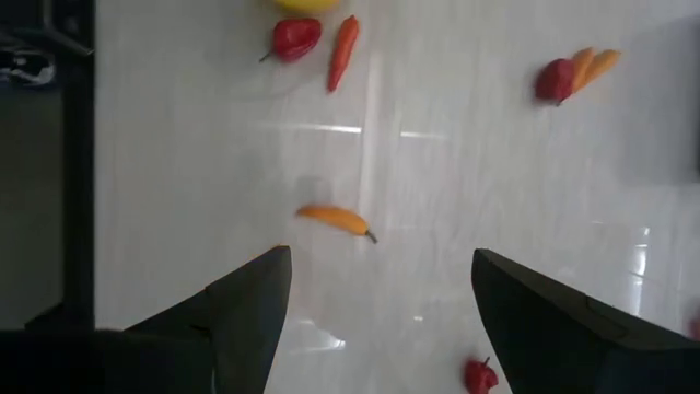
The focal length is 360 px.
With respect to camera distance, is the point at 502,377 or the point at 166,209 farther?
the point at 502,377

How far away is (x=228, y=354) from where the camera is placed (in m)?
0.063

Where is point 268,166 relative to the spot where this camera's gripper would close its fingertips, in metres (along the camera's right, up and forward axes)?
(-0.073, 0.043, 0.160)

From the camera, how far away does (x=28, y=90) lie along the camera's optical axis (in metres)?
0.228

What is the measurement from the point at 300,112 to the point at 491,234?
20.1 cm

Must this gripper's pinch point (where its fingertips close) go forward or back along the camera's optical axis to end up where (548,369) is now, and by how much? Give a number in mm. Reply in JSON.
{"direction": "back", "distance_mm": 38}

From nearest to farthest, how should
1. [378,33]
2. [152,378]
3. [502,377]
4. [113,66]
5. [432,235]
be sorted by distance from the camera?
[152,378] < [113,66] < [378,33] < [432,235] < [502,377]

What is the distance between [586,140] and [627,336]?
1.119 ft

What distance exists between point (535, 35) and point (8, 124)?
40.8 cm

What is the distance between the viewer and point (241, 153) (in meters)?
0.263

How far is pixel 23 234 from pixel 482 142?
13.87 inches

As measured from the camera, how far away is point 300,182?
27.6cm

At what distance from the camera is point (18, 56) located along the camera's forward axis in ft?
0.709

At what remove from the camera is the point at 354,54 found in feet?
0.908

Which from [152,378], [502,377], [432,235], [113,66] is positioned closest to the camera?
[152,378]

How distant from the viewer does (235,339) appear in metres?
0.066

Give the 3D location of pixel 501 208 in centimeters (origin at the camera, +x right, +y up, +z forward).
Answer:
(13.7, -0.9, 32.1)

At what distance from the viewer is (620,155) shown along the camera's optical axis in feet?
1.140

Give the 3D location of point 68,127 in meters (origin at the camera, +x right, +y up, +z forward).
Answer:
(-0.190, 0.048, 0.236)

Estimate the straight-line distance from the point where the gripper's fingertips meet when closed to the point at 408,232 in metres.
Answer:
0.197

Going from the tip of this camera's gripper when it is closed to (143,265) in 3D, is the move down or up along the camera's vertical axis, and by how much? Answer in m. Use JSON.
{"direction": "down", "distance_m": 0.030}

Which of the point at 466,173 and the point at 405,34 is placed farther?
the point at 466,173

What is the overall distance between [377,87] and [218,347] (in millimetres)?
255

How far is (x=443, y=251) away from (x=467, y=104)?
0.129 m

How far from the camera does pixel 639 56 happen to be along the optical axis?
0.341 metres

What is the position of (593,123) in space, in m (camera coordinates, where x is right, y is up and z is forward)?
(0.233, 0.073, 0.336)

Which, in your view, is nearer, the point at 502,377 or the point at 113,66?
the point at 113,66
